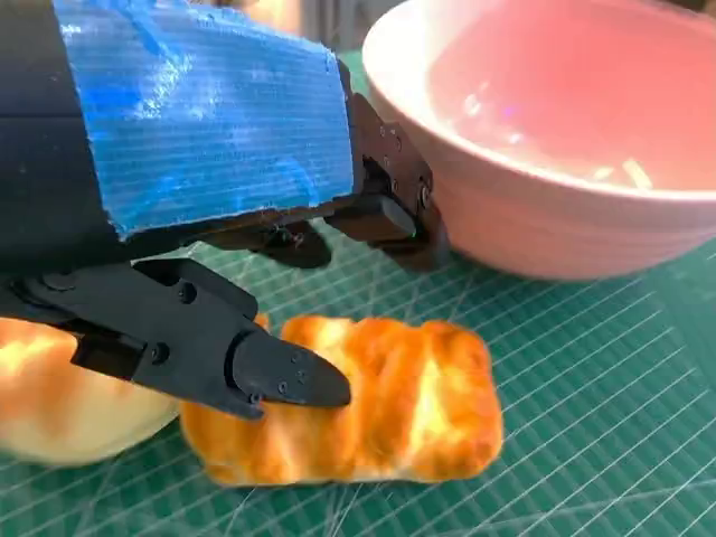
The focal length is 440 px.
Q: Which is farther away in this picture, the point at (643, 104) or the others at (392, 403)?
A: The point at (643, 104)
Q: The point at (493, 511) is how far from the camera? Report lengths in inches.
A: 6.4 inches
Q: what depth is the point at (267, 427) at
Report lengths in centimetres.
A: 13.4 centimetres
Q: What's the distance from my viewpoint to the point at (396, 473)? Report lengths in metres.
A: 0.141 metres
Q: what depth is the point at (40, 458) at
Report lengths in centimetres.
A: 14.7 centimetres
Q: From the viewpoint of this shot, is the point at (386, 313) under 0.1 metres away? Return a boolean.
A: False
